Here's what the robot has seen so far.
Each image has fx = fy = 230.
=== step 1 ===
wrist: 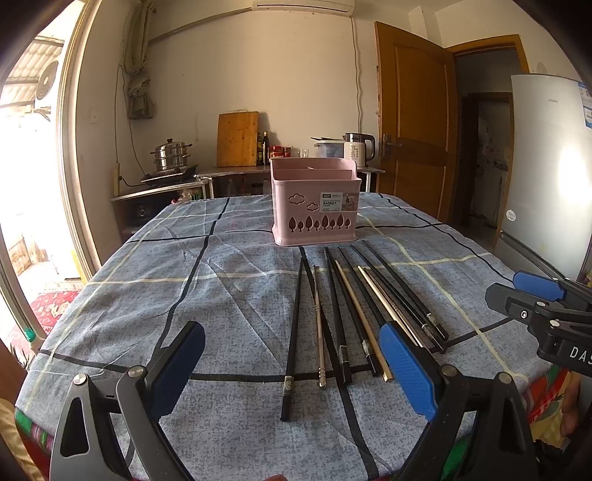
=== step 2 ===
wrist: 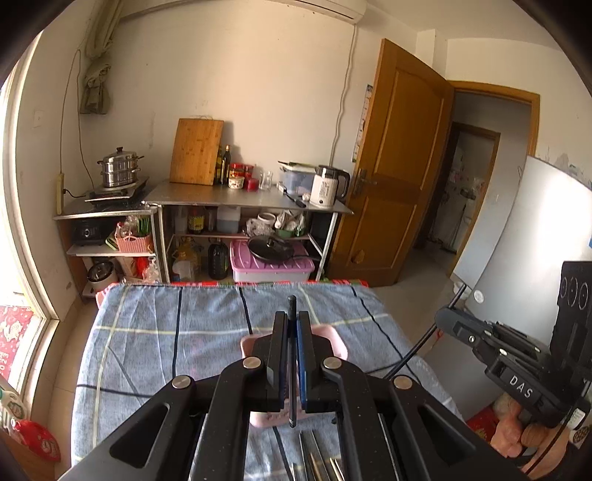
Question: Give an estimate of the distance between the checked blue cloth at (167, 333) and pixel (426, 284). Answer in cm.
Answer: 254.2

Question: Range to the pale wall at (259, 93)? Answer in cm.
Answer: 120.5

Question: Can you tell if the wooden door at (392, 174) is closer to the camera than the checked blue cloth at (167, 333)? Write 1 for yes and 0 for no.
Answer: 0

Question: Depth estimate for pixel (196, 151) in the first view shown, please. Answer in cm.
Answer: 153.8

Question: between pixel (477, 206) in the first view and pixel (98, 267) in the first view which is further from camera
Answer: pixel (477, 206) in the first view

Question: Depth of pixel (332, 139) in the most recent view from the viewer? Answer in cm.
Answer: 151.5

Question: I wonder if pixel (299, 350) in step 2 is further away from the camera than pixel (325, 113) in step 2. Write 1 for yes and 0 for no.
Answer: 0

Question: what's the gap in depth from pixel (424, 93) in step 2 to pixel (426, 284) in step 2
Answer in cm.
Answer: 114.9

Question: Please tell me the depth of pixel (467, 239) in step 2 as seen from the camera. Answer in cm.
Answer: 220.7

